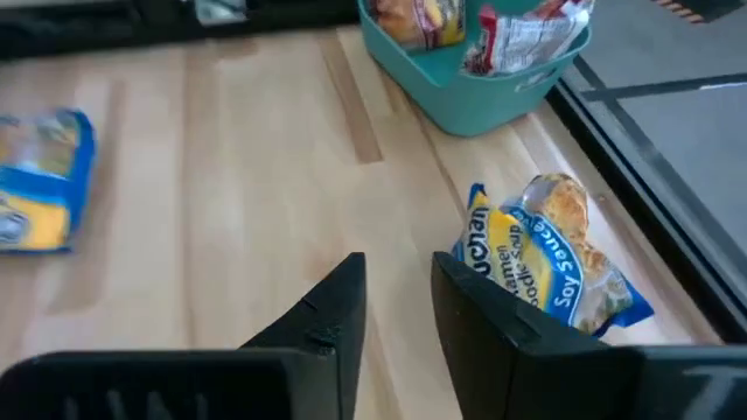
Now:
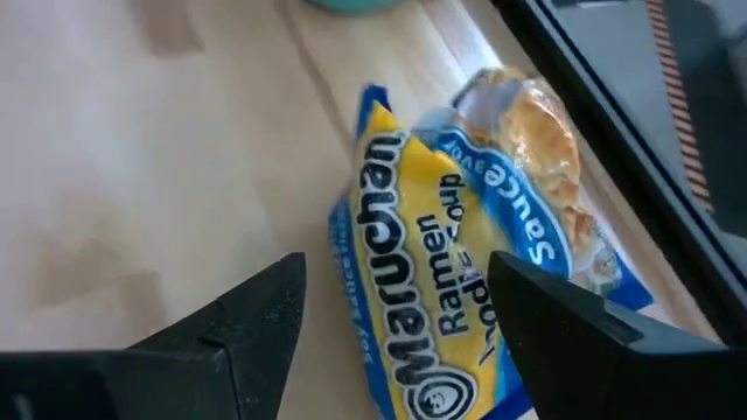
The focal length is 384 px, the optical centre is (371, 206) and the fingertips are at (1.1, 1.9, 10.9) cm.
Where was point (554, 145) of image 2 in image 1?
[573, 212]
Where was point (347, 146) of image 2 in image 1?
[462, 212]
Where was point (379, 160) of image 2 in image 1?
[478, 217]
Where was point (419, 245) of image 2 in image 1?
[496, 258]
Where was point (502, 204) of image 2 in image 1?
[542, 241]
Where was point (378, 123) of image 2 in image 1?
[479, 201]
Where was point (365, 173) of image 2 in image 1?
[471, 223]
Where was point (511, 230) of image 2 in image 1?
[547, 254]
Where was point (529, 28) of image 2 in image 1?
[590, 144]
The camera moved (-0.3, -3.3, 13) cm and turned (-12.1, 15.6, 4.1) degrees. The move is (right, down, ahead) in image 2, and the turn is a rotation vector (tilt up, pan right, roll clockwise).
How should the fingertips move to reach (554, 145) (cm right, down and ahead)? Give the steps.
Same point in image 1: (573, 212)
Lens distortion: small
With the camera's turn undone = (573, 212) rotated by (12.1, -15.6, -4.1) degrees = (453, 123)
Parallax in x = 453 - 554 = -101 px
Pixels from centre = 453 - 371 = 82 px
Depth = (focal length * move right - pixels from centre * move ahead) / parallax = (384 * (-0.3) - 82 * 13) / (-101) = (-115.2 - 1066) / (-101) = -1181.2 / (-101) = 11.7 cm
Right of the camera = (x - centre x) * depth / focal length = (554 - 371) * 11.7 / 384 = 5.6 cm
Down from the camera = (y - centre y) * depth / focal length = (145 - 206) * 11.7 / 384 = -1.9 cm
Offset = (right, down, depth) - fingertips = (5.6, -1.9, 11.7) - (1.1, 1.9, 10.9) = (4.5, -3.8, 0.8) cm
Would closing now pinch that exact spot? no
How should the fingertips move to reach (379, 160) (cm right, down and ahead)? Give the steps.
Same point in image 1: (478, 217)
Lens distortion: small
With the camera's turn undone = (478, 217) rotated by (12.1, -15.6, -4.1) degrees = (369, 132)
Parallax in y = 132 - 160 = -28 px
Pixels from centre = 132 - 206 = -74 px
Depth = (focal length * move down - pixels from centre * move ahead) / parallax = (384 * (-3.3) - (-74) * 13) / (-28) = (-1267.2 - (-962)) / (-28) = -305.2 / (-28) = 10.9 cm
Right of the camera = (x - centre x) * depth / focal length = (379 - 371) * 10.9 / 384 = 0.2 cm
Down from the camera = (y - centre y) * depth / focal length = (160 - 206) * 10.9 / 384 = -1.3 cm
Offset = (right, down, depth) - fingertips = (0.2, -1.3, 10.9) - (1.1, 1.9, 10.9) = (-0.9, -3.2, 0.0) cm
Would closing now pinch that exact spot? no
